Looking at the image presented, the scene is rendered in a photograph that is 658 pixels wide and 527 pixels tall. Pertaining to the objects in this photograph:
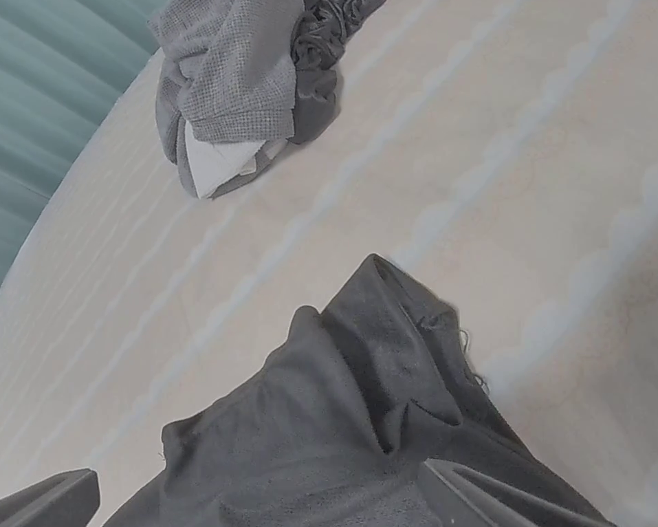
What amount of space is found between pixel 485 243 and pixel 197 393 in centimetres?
20.5

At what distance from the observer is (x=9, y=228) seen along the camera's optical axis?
1225 mm

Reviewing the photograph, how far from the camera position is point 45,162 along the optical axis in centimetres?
117.4

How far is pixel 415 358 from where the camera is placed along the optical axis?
0.157m

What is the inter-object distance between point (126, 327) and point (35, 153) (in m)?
1.380

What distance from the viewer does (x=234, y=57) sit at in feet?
0.783

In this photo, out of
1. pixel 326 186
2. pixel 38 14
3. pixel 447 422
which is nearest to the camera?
pixel 447 422

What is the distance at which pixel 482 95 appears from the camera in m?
0.212

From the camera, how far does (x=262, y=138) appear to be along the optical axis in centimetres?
25.5

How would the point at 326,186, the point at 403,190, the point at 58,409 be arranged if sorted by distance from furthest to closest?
the point at 58,409
the point at 326,186
the point at 403,190

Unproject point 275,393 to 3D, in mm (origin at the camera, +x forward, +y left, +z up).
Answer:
(188, 28, -72)

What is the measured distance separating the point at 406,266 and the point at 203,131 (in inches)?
7.34

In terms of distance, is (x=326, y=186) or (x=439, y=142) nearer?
(x=439, y=142)

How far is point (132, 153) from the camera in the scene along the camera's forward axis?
0.576m

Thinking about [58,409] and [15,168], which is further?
[15,168]

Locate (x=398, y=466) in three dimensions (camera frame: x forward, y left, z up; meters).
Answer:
(0.142, -0.033, -0.086)

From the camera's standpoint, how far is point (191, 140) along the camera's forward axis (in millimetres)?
305

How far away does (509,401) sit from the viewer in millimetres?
139

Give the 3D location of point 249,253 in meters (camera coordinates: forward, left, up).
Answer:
(0.265, 0.059, 0.008)

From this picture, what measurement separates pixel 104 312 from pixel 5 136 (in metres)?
1.327

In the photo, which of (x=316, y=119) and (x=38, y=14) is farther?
(x=38, y=14)

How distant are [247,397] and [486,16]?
316mm

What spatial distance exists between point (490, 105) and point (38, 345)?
2.313 ft
